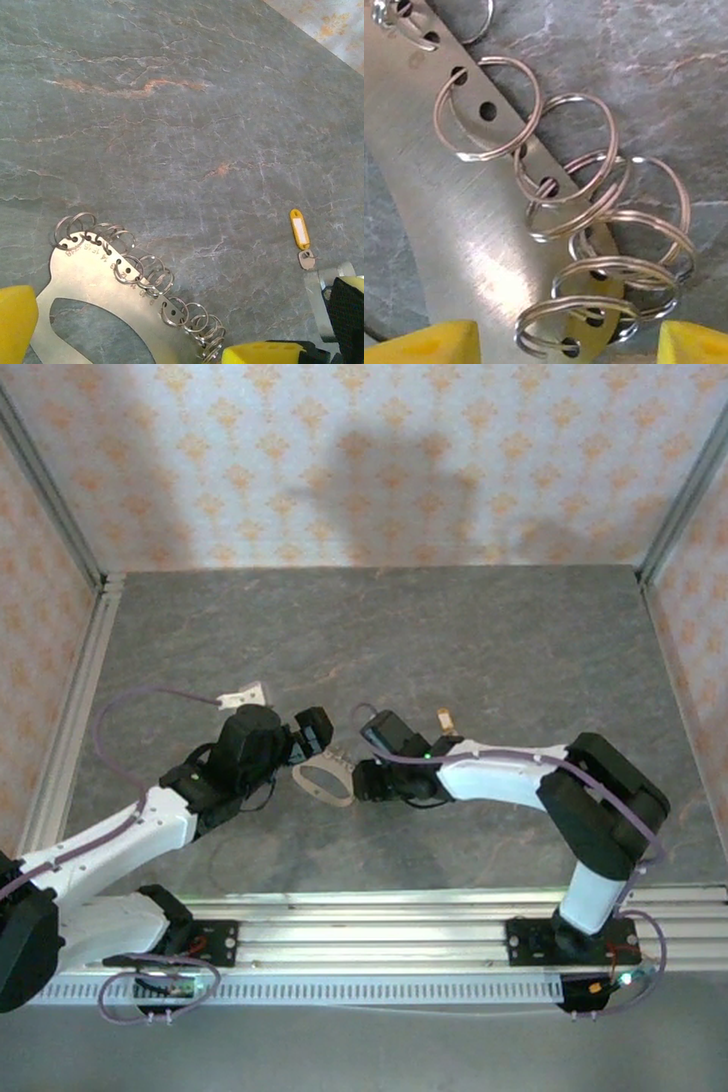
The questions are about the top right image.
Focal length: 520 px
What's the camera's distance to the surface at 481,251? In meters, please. 0.112
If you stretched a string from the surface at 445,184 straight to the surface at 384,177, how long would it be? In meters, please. 0.016
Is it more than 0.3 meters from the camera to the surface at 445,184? No.
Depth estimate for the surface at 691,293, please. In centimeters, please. 9.8
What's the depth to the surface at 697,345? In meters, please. 0.080
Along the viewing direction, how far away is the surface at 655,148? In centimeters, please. 9.8
